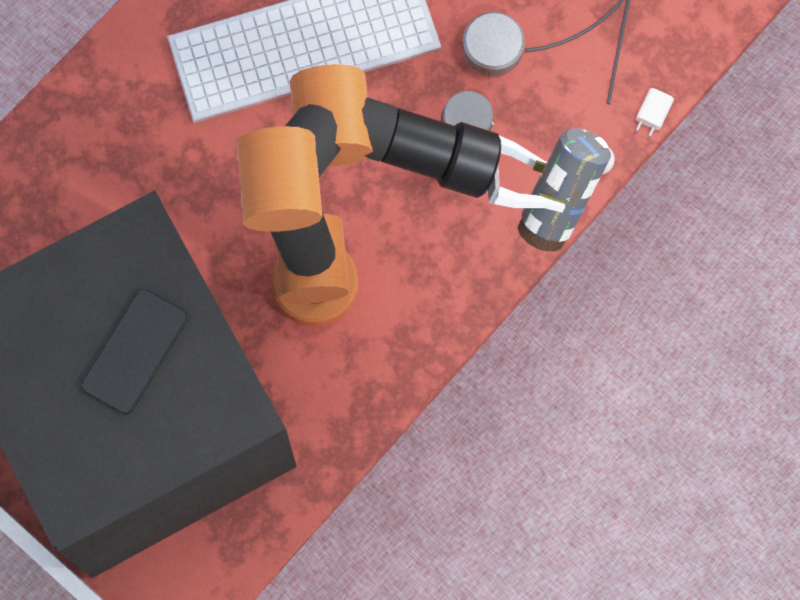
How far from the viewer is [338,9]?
2963mm

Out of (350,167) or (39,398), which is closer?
(39,398)

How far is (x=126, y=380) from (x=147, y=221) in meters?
0.20

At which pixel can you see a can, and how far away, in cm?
(493, 43), 293.2 cm

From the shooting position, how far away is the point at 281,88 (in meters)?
2.94

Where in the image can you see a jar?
(566, 184)

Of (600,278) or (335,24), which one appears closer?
(335,24)

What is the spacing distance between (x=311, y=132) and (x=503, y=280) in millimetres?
570

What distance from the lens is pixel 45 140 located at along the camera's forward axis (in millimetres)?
2935

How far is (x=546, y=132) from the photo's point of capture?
2.94 m

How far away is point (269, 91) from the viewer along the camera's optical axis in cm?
293.7

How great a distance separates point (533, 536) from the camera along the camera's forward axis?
3.60 metres

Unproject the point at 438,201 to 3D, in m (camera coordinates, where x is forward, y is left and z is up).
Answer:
(2.915, -0.053, 0.135)

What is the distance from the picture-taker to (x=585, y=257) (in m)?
3.72

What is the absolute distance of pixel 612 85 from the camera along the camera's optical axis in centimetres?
295.0

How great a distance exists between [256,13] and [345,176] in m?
0.26

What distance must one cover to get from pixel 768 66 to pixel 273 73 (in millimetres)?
1202

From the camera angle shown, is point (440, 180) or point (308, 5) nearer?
point (440, 180)

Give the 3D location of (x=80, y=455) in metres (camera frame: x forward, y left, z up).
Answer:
(2.541, 0.380, -0.185)
